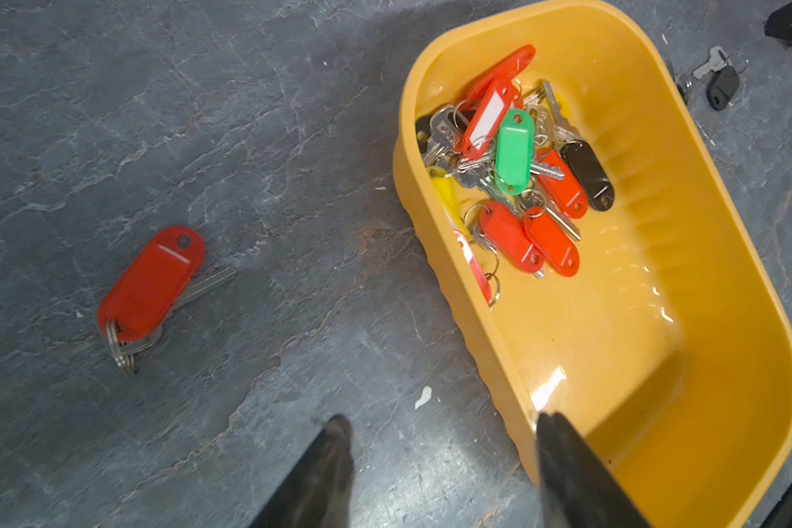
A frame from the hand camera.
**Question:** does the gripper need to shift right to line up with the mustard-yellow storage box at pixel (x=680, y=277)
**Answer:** Yes.

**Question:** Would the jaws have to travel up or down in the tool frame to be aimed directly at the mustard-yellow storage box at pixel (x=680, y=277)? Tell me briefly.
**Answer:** Move down.

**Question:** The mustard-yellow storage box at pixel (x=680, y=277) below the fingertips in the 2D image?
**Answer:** No.

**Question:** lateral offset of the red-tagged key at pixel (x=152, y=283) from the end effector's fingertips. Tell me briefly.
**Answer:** Looks like 4.9 in to the left.

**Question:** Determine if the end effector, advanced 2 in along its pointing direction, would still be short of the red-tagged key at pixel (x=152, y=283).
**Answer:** Yes.

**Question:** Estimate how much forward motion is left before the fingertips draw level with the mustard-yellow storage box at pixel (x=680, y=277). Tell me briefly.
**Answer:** About 5.7 in along the axis.

